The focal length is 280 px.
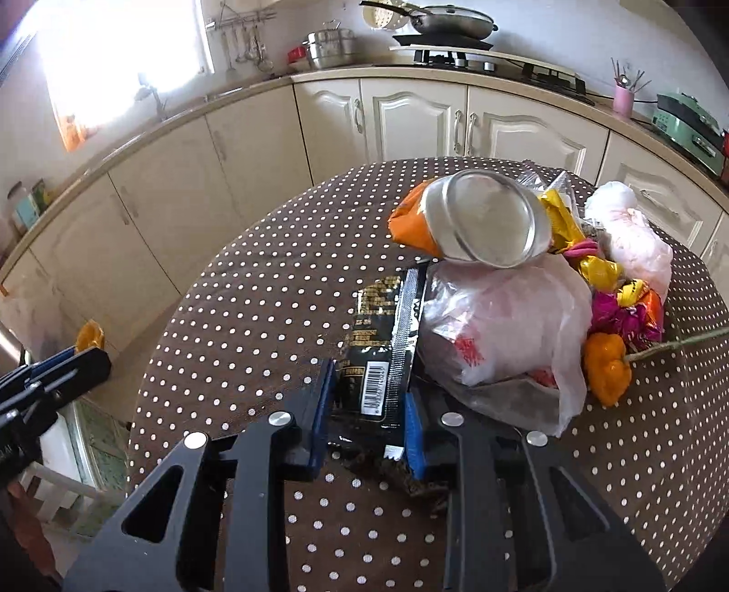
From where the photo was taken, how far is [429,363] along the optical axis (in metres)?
0.111

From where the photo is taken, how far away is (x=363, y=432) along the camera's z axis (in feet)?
0.337

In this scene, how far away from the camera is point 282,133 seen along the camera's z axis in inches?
43.08

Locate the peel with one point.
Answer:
(89, 335)

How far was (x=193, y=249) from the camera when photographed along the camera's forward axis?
105.0 centimetres

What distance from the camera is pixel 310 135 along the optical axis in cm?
115.1

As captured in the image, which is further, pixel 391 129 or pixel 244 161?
pixel 244 161

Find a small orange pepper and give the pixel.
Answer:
[606, 364]

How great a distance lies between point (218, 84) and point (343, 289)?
1747mm

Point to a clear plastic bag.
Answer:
(510, 319)

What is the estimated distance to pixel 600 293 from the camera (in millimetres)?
122

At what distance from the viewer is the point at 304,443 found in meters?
0.071

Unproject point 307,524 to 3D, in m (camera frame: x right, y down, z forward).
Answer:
(-0.023, 0.096, 0.089)

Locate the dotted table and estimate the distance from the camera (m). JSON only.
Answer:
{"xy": [255, 319], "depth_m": 0.168}

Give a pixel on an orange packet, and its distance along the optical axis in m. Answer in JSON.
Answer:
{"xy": [409, 223], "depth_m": 0.120}

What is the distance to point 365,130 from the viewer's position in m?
0.937

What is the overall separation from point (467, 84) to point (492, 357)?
2.663 ft

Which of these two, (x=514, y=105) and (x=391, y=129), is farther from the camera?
(x=391, y=129)

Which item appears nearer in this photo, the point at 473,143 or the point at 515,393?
the point at 515,393

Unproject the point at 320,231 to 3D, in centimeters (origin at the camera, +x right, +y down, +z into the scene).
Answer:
(-3.4, -5.4, 22.3)

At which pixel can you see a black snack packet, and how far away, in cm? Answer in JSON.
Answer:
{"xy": [378, 354], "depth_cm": 11.3}

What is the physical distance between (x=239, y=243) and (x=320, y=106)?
1.075 meters

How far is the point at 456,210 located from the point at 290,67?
1940mm
